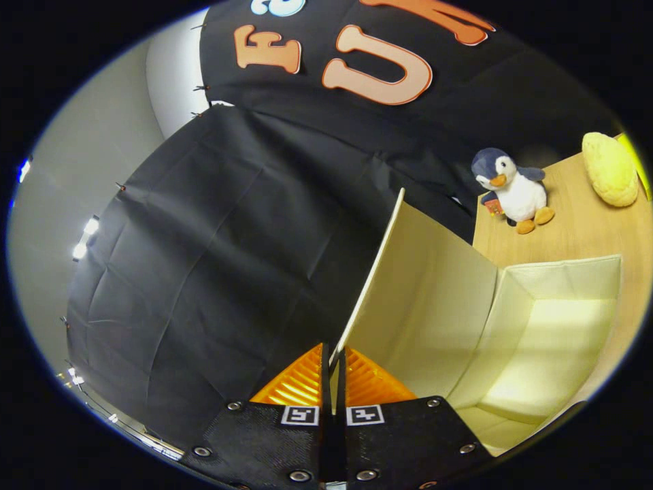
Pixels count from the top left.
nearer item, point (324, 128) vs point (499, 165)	point (499, 165)
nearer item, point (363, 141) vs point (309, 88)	point (309, 88)
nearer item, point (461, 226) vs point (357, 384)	point (357, 384)
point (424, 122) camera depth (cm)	56.8
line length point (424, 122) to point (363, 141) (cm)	28.5
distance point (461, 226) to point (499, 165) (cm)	56.5
